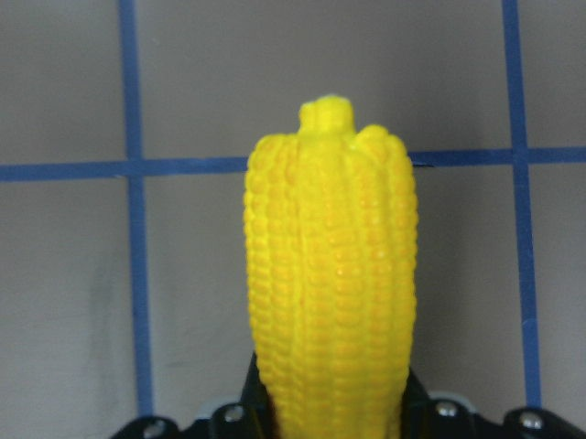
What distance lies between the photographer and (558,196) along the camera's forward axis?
256mm

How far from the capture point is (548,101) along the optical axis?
25.7 centimetres

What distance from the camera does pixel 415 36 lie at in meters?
0.25

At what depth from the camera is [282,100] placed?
25.1 cm

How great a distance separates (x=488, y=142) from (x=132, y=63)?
8.50 inches

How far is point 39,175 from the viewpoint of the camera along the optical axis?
0.805 feet

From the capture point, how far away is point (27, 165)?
0.24 metres

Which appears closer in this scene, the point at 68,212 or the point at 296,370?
the point at 296,370

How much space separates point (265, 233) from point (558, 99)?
234 millimetres

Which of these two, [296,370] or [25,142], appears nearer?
[296,370]

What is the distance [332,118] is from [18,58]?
0.22 metres

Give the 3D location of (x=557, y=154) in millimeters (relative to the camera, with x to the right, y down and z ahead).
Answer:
(159, -41, 257)

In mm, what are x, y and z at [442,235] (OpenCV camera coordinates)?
(89, 9, 254)

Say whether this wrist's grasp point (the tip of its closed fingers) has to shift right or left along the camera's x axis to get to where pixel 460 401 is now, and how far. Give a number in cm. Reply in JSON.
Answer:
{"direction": "right", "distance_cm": 3.3}

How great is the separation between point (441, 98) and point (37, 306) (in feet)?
0.88

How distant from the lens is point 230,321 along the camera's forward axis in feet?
0.82

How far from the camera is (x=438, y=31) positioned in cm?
25.5

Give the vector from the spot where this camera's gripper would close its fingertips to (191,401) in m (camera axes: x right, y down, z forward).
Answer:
(-0.072, 0.049, 0.089)

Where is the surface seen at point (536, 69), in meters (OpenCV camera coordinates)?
(0.147, -0.092, 0.257)

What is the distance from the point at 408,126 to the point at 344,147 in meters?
0.16

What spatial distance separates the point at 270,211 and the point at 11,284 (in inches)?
8.27

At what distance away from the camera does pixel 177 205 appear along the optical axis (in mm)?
248

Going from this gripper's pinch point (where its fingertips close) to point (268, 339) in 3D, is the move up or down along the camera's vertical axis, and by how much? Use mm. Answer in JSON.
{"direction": "up", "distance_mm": 25}

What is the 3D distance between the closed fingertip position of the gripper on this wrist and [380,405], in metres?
0.05
